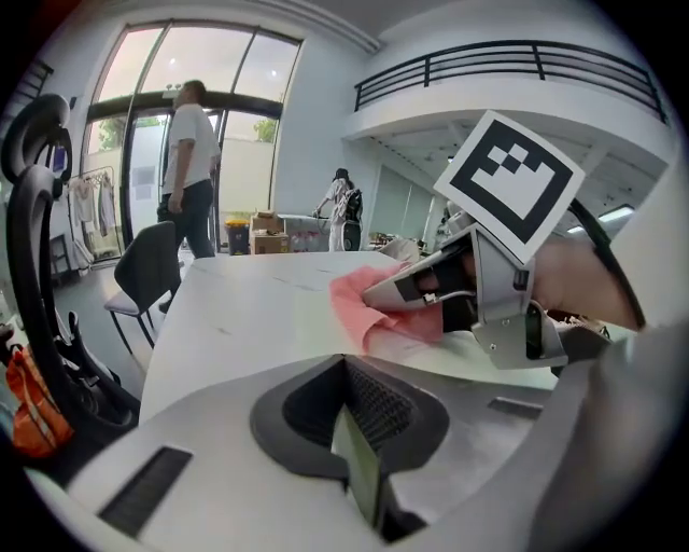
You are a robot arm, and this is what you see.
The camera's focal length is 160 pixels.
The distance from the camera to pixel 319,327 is 23.7 cm.
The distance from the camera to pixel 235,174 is 217.7 cm.
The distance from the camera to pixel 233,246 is 234.7 cm.
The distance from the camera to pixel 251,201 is 252.7 cm.
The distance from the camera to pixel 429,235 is 577.3 cm.
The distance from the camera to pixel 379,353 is 20.6 cm.
